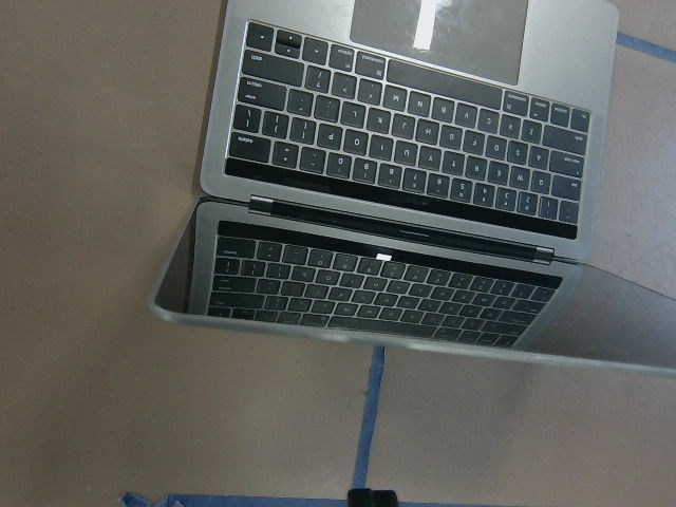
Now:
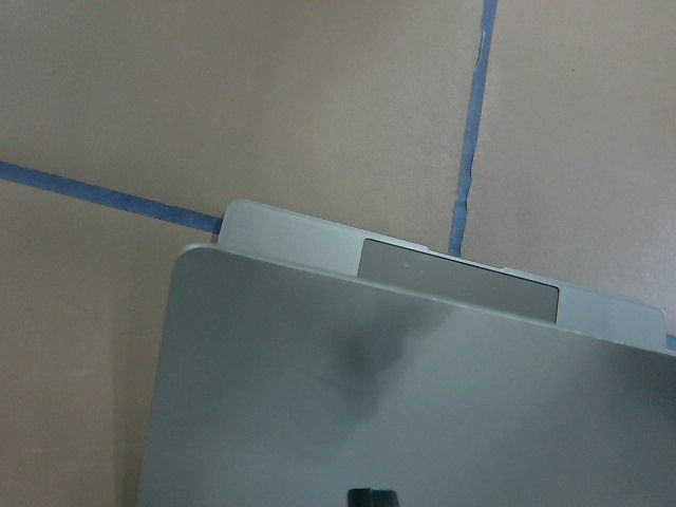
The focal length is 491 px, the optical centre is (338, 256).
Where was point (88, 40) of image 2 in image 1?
out of view
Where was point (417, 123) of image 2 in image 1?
out of view
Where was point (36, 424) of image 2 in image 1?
[108, 69]
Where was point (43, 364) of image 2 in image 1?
[107, 22]
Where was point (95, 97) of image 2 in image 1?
out of view
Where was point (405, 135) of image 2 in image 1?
out of view
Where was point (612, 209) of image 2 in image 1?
out of view
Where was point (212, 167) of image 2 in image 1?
out of view
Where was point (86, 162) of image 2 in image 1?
out of view
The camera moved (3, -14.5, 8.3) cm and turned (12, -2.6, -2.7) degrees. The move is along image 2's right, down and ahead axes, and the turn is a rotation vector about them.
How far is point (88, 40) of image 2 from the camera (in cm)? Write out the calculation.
Same point in image 1: out of view, so can't triangulate
Depth ≈ 29.9 cm
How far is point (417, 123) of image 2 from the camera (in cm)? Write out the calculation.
Same point in image 1: out of view, so can't triangulate
Depth ≈ 33.8 cm
